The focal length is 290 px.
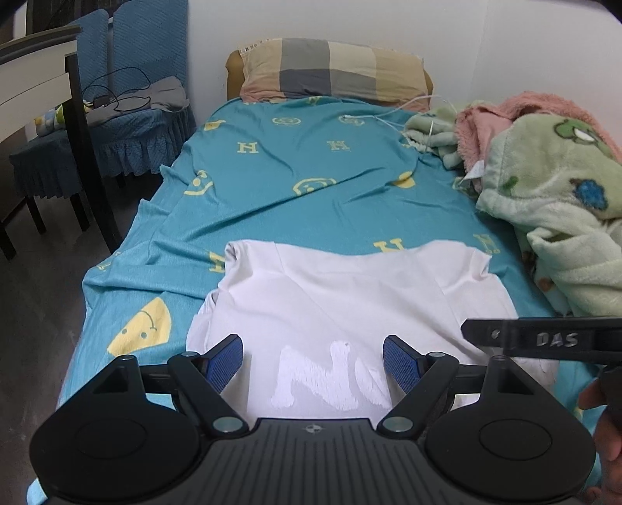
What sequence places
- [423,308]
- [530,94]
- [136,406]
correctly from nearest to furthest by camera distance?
[136,406]
[423,308]
[530,94]

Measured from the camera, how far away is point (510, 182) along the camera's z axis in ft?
1.263

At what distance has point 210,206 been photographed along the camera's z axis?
0.377 m

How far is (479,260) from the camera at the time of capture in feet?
0.930

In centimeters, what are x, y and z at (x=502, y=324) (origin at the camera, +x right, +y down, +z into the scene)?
(10.6, 3.0, 13.8)

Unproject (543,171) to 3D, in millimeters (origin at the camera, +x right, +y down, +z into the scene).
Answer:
(365, -161, 334)

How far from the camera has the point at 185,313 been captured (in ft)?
0.842

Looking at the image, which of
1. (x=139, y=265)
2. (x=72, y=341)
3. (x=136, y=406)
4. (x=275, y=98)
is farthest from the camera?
(x=275, y=98)

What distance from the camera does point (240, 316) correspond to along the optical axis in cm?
19.6

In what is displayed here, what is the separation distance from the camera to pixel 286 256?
25.9 cm

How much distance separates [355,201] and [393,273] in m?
0.200

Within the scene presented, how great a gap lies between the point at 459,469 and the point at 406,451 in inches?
0.49

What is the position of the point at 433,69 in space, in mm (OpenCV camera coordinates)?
(546, -925, 1006)

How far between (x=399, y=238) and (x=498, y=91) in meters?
1.149

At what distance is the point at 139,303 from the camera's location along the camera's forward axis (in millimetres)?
261

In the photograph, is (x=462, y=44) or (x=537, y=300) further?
(x=462, y=44)

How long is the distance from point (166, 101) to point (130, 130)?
0.167 meters

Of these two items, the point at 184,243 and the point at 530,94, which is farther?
the point at 530,94

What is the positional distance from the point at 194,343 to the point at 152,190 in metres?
1.180

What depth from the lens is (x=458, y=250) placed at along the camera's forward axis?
28.7 cm

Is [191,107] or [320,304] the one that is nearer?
[320,304]

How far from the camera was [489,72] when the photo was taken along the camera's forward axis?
91.0 cm

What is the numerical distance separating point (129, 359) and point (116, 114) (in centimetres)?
101.2
